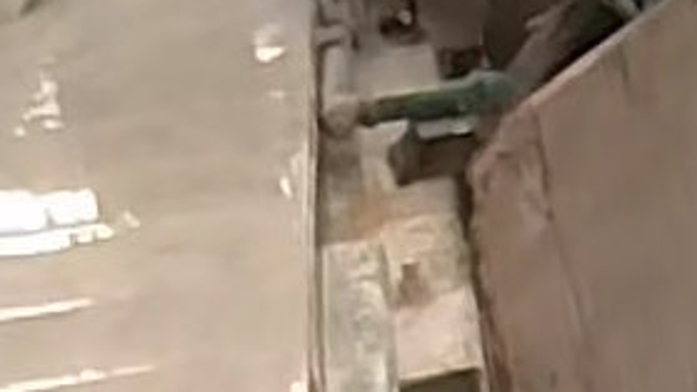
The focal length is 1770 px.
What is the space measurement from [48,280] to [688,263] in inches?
22.93

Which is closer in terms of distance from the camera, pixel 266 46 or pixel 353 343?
pixel 353 343

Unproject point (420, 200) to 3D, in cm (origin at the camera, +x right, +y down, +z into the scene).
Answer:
(5.4, 0.4, 132.4)

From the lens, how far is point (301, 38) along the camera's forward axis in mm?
1480

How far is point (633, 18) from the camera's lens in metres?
1.40

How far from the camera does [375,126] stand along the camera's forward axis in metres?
1.38

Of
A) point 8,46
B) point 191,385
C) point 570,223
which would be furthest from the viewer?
point 8,46

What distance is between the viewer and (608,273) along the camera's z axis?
1383 millimetres

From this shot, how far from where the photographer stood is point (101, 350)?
1.04m

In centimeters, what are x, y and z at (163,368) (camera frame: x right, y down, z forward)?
(-10.5, 9.8, 102.2)

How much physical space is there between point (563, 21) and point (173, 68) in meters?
0.36

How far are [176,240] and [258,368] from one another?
0.17 meters

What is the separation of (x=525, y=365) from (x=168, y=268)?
332mm

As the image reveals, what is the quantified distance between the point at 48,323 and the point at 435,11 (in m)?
0.71

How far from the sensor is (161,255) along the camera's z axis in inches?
44.85

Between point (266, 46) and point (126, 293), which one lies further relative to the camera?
point (266, 46)

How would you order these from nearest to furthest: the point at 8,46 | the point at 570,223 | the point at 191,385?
the point at 191,385 < the point at 570,223 < the point at 8,46

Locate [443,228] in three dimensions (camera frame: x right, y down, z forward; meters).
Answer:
(0.069, 0.024, 1.288)

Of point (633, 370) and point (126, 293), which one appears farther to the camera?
point (633, 370)

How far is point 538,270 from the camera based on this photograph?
51.92 inches

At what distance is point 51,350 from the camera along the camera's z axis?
3.422 ft

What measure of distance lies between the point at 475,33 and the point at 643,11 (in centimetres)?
31.1

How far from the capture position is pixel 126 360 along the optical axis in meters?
1.03
